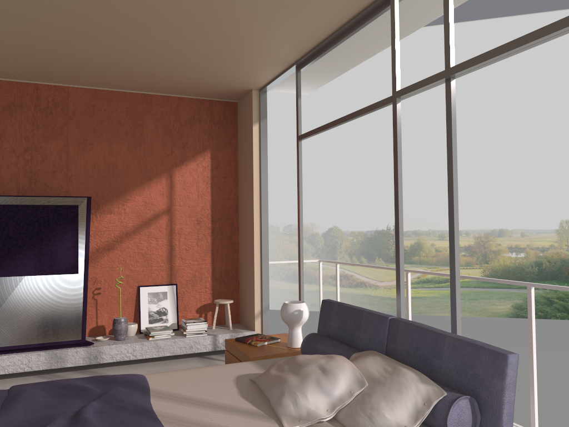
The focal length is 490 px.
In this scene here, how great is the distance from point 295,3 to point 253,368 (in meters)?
2.64

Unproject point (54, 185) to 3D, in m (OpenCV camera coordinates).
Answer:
(-2.60, -0.32, 5.56)

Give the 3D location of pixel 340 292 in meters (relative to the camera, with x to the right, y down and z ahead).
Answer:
(2.58, 3.60, 22.55)

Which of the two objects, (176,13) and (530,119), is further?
(530,119)

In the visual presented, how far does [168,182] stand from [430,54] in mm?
18743

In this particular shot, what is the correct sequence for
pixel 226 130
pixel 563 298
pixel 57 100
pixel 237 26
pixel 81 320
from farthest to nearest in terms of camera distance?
1. pixel 563 298
2. pixel 226 130
3. pixel 57 100
4. pixel 81 320
5. pixel 237 26

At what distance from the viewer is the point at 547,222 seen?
20232 mm

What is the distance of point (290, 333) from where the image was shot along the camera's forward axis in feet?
12.4

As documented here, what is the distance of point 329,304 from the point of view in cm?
347

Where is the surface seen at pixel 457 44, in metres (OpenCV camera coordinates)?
(7.52, -7.33, 21.42)

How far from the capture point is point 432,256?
70.5 feet

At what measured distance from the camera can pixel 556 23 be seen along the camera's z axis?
2298mm

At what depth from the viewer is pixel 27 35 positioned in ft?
13.8

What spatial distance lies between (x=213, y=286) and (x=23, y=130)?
9.25 ft

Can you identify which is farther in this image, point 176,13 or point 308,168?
point 308,168

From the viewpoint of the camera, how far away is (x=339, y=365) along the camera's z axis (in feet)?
8.17

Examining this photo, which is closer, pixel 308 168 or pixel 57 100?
pixel 57 100

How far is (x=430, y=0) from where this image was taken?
12.1ft

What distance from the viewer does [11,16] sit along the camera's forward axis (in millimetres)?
3847

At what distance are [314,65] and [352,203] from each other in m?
17.7

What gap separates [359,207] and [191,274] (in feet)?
55.6

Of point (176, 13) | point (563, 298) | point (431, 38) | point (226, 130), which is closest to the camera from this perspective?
point (176, 13)

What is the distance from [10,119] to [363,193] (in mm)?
18214
